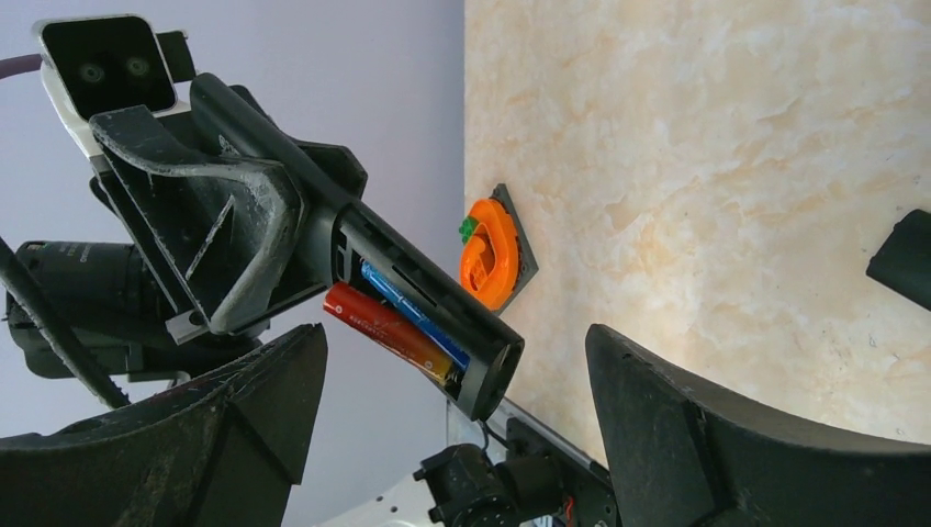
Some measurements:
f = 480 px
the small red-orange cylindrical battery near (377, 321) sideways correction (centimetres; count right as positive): -2
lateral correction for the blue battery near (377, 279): left
